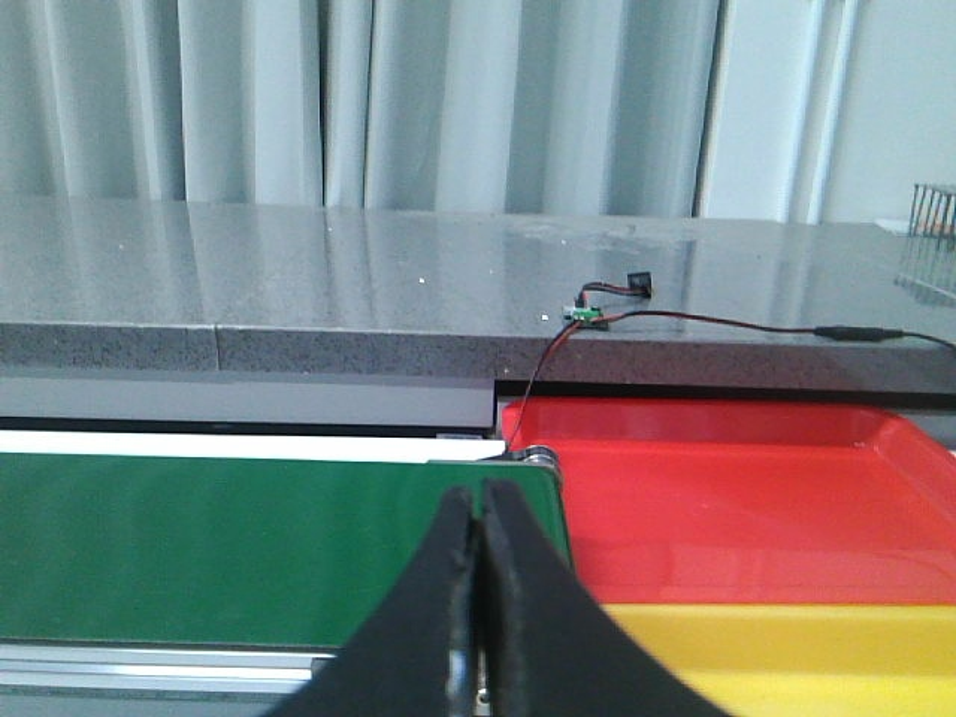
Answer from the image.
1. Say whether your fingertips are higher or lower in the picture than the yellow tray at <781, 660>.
Higher
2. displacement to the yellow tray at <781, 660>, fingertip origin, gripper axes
Right by 149 mm, down by 209 mm, forward by 194 mm
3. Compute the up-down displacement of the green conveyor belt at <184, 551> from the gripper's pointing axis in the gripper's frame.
Down by 142 mm
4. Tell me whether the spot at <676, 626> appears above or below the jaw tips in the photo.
Below
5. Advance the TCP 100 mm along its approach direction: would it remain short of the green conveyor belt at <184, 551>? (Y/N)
Y
